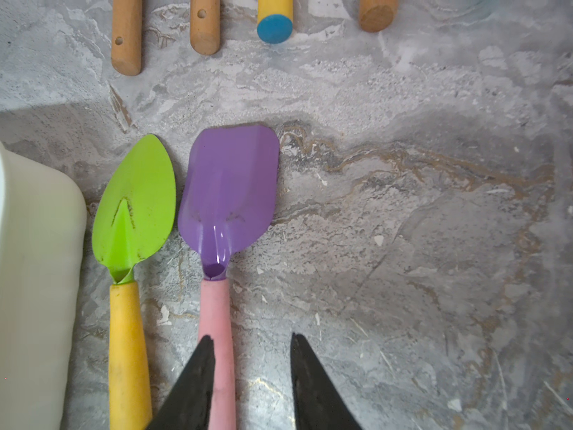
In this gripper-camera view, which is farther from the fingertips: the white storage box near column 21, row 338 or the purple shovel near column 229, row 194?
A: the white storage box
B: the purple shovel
A
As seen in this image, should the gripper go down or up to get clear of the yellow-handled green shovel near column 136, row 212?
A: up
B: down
B
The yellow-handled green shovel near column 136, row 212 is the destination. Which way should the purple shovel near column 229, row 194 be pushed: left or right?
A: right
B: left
B
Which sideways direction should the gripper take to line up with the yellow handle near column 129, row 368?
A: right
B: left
B
